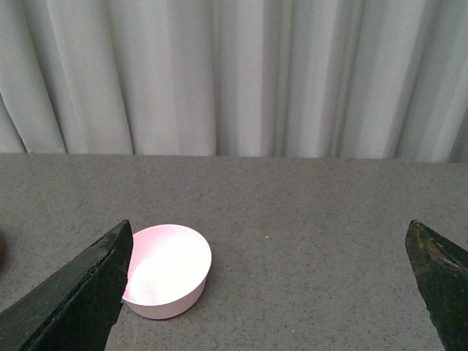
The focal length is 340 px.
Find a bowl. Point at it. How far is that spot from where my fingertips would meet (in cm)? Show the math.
Where the fingertips would meet: at (261, 228), depth ~ 10.0 cm
Bowl: at (168, 267), depth ~ 44.9 cm
Forward = object depth - fingertip depth = 44.9 - 10.0 = 34.9 cm
Right of the fingertips ~ -9.8 cm
Down from the fingertips ~ 13.1 cm
Straight-line distance = sqrt(forward**2 + right**2 + down**2) = sqrt(34.9**2 + (-9.8)**2 + 13.1**2) = 38.5 cm
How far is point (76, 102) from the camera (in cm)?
62.5
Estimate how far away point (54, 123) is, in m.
0.675
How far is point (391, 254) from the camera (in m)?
0.465
